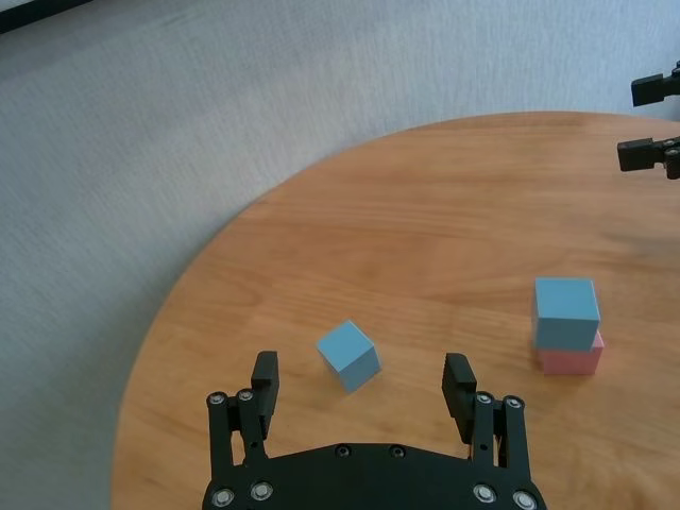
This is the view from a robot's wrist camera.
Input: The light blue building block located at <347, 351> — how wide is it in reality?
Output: 3.2 centimeters
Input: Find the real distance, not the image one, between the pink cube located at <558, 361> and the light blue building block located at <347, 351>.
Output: 13.0 centimeters
